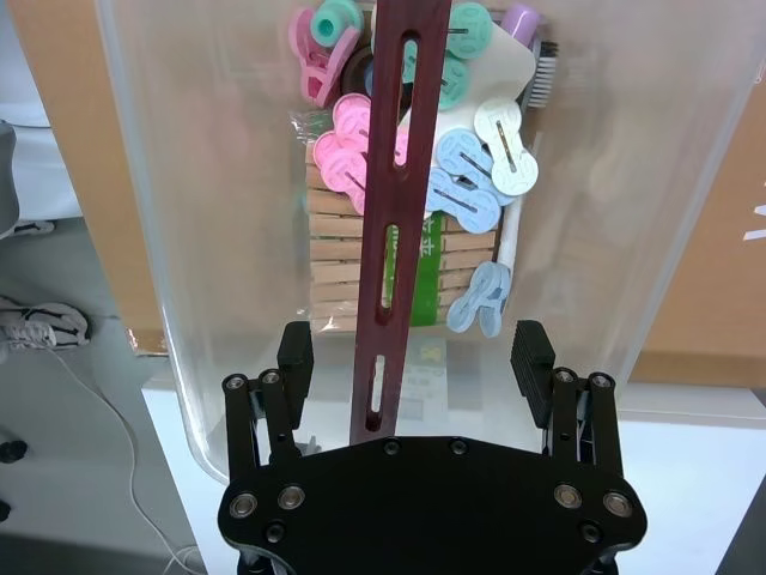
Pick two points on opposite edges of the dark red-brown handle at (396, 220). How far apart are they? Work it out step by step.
True size ~ 1.7 cm
Edge pixels: (364, 218), (421, 223)
Apparent size = sqrt((421 - 364)**2 + (223 - 218)**2) = 57 px
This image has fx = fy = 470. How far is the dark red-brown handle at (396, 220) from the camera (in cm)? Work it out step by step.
Distance from the camera = focal length * true size / apparent size = 470 * 1.7 / 57 = 14.0 cm
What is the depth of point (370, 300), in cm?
15.3
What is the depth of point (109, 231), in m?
0.36
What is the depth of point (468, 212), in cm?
26.2
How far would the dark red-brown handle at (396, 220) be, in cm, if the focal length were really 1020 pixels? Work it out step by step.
Distance from the camera = focal length * true size / apparent size = 1020 * 1.7 / 57 = 30.4 cm
